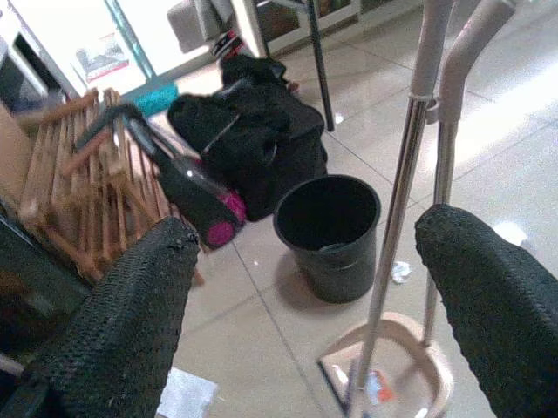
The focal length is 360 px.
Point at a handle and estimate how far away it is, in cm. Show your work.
Location: (437, 13)
Edges: (418, 46), (442, 50)
Apparent span = sqrt((442 - 418)^2 + (50 - 46)^2) = 24 px
Physical span ≈ 2.0 cm
Distance from the camera = focal length * physical span / apparent span = 360 * 2.0 / 24 = 30.0 cm
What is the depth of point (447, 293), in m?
0.088
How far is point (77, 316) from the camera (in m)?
0.061
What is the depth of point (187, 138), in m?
1.111
